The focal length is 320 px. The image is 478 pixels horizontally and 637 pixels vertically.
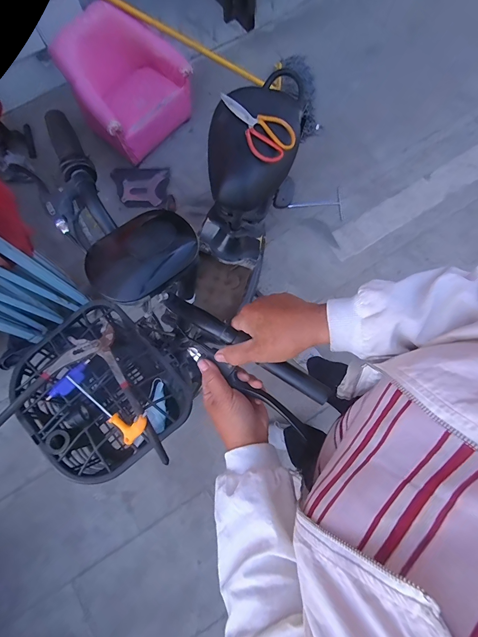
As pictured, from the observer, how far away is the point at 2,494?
1.205m

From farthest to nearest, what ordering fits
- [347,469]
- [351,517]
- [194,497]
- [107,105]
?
[107,105]
[194,497]
[347,469]
[351,517]

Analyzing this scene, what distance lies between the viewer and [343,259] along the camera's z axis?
1519 mm

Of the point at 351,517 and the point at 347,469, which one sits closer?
the point at 351,517

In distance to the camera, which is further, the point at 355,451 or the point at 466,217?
the point at 466,217

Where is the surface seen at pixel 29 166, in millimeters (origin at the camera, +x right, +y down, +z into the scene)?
(-1123, -813, 1728)

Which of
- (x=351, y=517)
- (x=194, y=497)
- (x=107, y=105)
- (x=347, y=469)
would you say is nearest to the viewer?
(x=351, y=517)

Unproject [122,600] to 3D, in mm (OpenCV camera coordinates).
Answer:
(-413, 1003, 1116)

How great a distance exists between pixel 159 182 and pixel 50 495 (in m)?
1.468

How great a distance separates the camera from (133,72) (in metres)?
1.465

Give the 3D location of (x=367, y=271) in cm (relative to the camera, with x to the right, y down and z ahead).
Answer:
(64.4, -23.6, 158.6)

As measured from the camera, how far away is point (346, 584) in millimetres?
196

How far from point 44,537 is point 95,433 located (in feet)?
2.773

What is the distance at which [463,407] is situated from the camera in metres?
0.207

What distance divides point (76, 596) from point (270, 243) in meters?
1.664

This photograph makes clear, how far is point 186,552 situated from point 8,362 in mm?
1058

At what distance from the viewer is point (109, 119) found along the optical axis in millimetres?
1426

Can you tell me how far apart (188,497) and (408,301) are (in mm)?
1292

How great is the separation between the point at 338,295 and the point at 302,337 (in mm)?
1372

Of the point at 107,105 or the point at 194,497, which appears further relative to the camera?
the point at 107,105

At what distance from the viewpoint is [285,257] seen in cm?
153.9

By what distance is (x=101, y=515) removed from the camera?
1.256m

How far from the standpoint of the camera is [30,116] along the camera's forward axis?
1.773 meters
